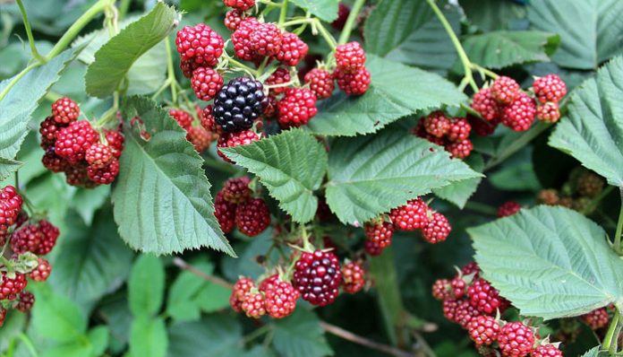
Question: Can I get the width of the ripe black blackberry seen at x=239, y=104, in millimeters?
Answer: 21mm.

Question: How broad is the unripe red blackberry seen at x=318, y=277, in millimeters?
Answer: 19mm.

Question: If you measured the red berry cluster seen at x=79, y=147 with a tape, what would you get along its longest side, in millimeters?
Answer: 36mm.

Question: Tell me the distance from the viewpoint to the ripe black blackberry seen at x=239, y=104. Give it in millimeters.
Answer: 345mm.

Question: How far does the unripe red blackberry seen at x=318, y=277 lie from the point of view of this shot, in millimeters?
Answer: 367mm.

